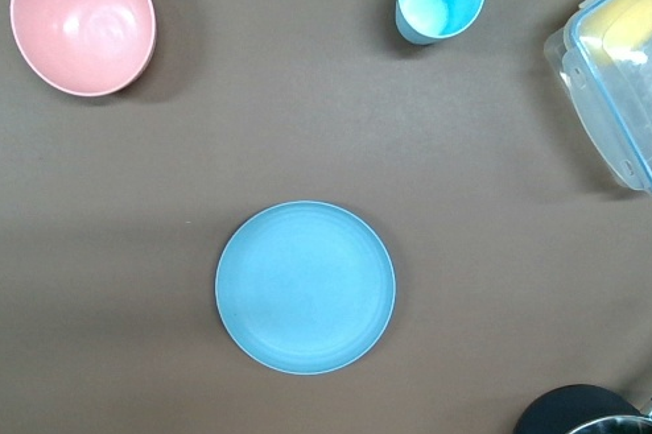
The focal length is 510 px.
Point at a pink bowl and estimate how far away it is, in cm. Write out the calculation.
Pixel: (81, 8)
Edge pixels: (12, 25), (155, 25)
Span in pixels = 155 − 12 = 143 px
Real span ≈ 13.3 cm
Depth = focal length × real span ÷ span in pixels = 510 × 13.3 ÷ 143 = 47.4 cm
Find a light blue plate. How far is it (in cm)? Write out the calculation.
Pixel: (304, 284)
Edge pixels: (215, 287), (395, 287)
Span in pixels = 395 − 215 = 180 px
Real span ≈ 20.3 cm
Depth = focal length × real span ÷ span in pixels = 510 × 20.3 ÷ 180 = 57.5 cm
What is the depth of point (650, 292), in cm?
59.0
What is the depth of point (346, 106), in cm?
54.7
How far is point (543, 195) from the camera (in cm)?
56.6
